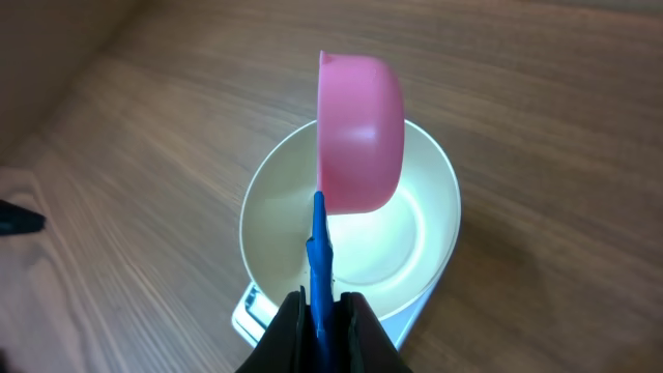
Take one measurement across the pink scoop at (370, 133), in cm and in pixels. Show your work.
Actual size ≈ 3.6 cm
Edge pixels: (317, 133), (403, 133)
Apparent size = 403 - 317 = 86 px
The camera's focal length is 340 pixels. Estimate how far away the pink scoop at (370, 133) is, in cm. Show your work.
Distance from the camera = focal length × actual size / apparent size = 340 × 3.6 / 86 = 14.2 cm
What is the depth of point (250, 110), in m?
0.474
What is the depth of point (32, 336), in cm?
45.7
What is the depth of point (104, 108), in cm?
62.7
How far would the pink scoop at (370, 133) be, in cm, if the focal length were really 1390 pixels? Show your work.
Distance from the camera = focal length × actual size / apparent size = 1390 × 3.6 / 86 = 58.2 cm
